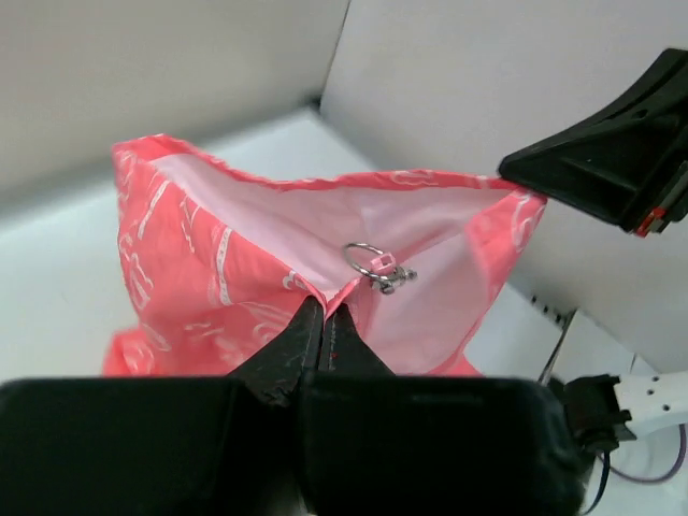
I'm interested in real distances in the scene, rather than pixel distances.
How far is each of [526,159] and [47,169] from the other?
651mm

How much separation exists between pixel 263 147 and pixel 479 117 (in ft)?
1.351

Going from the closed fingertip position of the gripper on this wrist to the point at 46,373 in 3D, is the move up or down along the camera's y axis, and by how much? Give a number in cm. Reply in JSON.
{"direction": "down", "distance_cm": 10.9}

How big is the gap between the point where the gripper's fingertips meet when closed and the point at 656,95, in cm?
23.2

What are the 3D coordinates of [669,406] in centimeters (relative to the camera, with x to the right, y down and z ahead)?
(38.3, 17.1, 49.2)

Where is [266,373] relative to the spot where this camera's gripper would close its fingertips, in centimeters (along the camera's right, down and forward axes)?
(-0.9, 0.5, -6.6)

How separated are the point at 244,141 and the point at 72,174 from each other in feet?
0.978

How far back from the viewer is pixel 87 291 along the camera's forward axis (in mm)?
540

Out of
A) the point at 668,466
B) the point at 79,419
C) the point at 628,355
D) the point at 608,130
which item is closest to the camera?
the point at 79,419

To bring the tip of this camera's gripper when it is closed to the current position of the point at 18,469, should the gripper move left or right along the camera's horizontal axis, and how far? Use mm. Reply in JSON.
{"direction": "left", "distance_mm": 17}

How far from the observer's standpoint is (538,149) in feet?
0.864

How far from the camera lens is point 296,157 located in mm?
830

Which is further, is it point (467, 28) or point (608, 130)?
point (467, 28)

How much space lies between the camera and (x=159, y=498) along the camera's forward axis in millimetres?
29

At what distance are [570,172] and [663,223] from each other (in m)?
0.062

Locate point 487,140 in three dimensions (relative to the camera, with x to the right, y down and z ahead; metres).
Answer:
(0.270, -0.229, 0.792)

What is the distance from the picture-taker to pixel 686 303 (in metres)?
0.699

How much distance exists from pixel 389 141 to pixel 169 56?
19.04 inches

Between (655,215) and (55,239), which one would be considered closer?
(655,215)

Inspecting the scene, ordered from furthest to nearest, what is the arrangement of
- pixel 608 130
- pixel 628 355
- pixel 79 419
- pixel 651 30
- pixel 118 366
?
pixel 628 355
pixel 651 30
pixel 118 366
pixel 608 130
pixel 79 419

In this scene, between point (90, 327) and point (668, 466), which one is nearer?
point (90, 327)

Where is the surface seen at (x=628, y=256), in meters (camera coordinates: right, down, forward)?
(0.493, -0.010, 0.725)

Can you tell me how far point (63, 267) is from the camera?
1.799ft

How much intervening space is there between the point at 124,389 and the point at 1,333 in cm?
58.8

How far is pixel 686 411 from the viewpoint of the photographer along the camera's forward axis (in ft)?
1.582

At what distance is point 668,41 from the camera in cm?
56.1

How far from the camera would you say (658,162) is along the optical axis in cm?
24.0
